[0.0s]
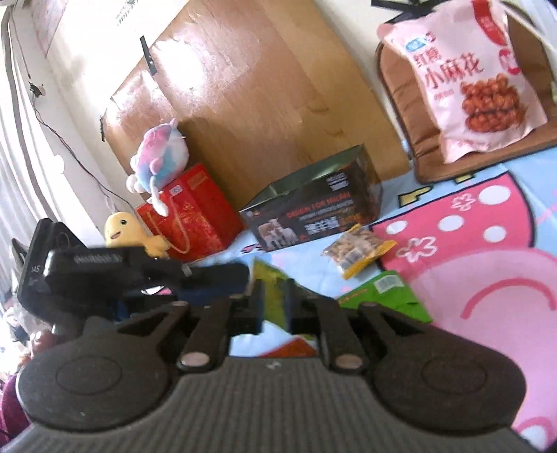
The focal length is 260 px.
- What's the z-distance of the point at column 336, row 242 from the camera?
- 29.8cm
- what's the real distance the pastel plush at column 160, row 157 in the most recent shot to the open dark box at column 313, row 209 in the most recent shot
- 35.3cm
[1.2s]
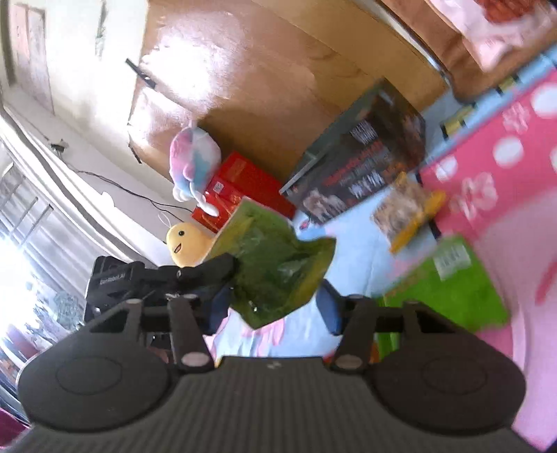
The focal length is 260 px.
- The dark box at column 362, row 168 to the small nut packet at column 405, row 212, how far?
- 10.9cm
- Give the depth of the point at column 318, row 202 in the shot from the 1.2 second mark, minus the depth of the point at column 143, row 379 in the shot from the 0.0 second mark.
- 31.1cm
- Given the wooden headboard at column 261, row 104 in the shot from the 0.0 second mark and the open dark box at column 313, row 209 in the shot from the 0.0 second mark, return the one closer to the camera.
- the open dark box
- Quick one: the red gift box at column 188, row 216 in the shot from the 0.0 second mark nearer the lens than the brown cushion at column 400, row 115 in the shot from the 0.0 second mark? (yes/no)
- no
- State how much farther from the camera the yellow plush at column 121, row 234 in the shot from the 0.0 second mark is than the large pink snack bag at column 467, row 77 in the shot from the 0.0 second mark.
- 31.7cm
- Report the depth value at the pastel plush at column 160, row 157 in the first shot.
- 50.6cm
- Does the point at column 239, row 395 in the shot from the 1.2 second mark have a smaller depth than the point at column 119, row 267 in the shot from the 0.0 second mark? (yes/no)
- yes
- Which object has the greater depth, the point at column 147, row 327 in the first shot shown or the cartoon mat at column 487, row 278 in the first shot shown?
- the cartoon mat at column 487, row 278 in the first shot shown
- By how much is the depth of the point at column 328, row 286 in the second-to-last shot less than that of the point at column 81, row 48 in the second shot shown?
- 22.6cm
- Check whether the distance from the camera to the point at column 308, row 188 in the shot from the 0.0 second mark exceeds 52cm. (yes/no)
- no
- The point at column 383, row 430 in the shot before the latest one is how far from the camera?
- 3.3cm
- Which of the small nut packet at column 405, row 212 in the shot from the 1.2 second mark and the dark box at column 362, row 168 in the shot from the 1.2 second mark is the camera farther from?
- the dark box
